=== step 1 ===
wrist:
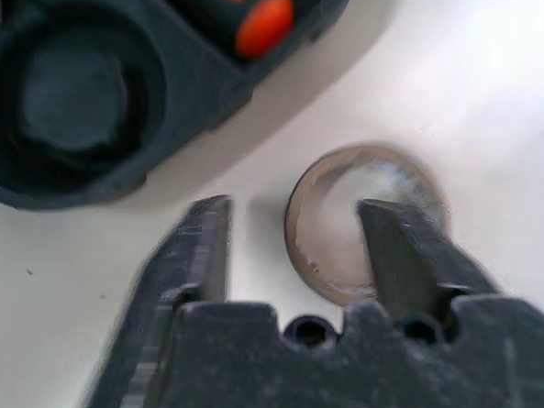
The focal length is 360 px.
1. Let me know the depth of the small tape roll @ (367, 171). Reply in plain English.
Approximately 0.123 m.
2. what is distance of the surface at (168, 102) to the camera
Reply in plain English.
Roughly 0.105 m.
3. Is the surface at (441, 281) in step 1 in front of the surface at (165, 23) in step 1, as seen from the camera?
yes
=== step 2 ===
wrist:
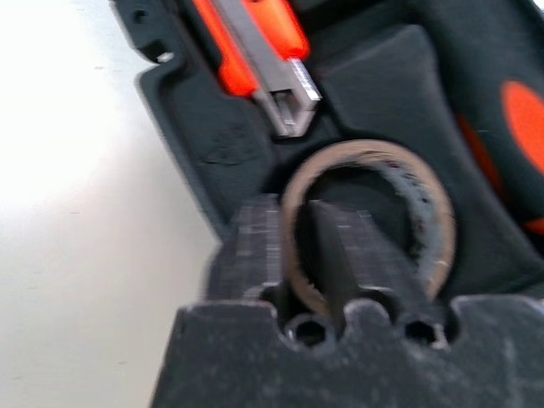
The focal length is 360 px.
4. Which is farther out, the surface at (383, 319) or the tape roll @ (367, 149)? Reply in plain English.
It would be the tape roll @ (367, 149).
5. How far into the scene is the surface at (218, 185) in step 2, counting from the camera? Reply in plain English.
Its depth is about 0.110 m.
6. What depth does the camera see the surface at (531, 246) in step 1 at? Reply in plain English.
0.123 m, roughly.
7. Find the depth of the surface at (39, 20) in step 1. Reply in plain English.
Its depth is about 0.110 m.
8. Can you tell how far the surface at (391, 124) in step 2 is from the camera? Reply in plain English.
It's 0.110 m away.
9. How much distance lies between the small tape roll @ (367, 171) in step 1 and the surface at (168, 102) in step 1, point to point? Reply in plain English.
They're about 0.068 m apart.
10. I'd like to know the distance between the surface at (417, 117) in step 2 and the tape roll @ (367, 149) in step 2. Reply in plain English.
My estimate is 0.018 m.
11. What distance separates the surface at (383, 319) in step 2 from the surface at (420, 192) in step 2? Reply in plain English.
Looks like 0.066 m.
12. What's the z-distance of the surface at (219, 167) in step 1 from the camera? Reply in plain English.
The surface at (219, 167) in step 1 sits about 0.126 m away.
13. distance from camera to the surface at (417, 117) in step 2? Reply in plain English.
The surface at (417, 117) in step 2 sits about 0.109 m away.
